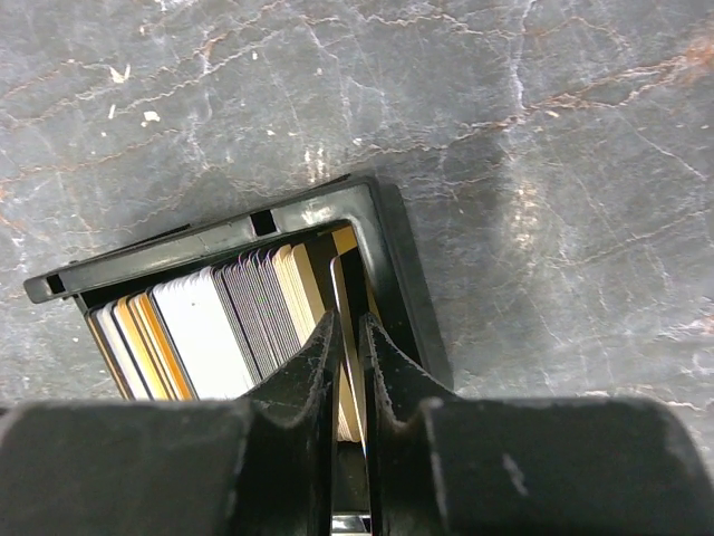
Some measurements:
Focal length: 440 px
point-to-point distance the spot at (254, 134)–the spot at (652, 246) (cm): 18
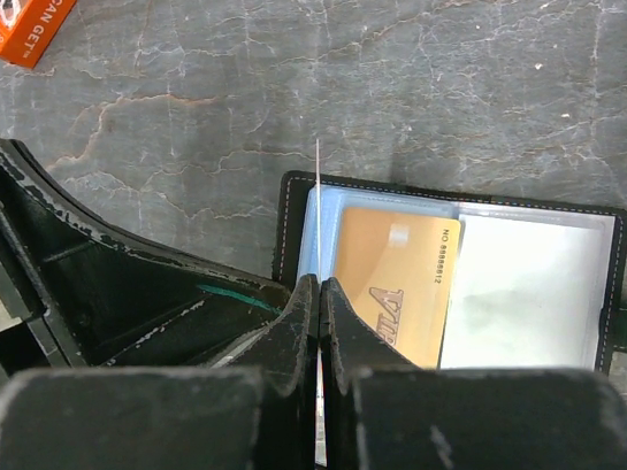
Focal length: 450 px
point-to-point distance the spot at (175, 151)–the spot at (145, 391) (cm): 25
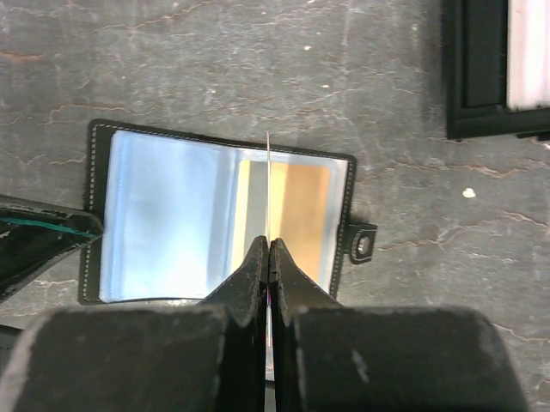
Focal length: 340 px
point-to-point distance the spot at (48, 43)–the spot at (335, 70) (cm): 18
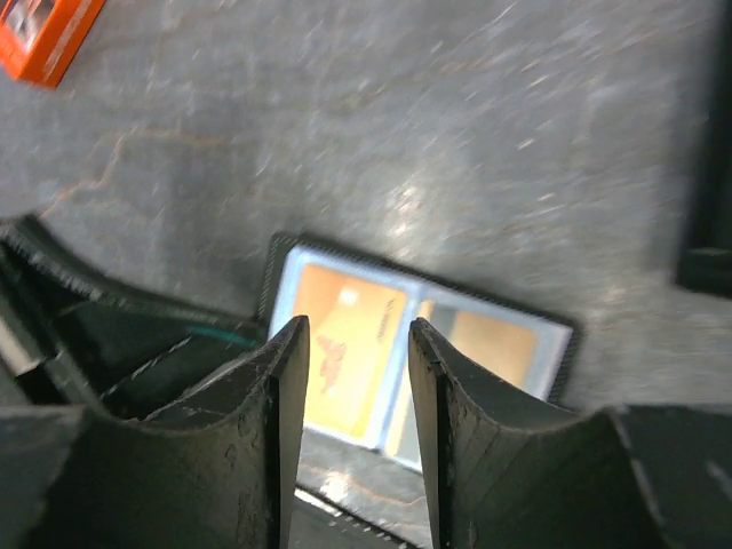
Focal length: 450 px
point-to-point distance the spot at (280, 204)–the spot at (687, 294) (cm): 20
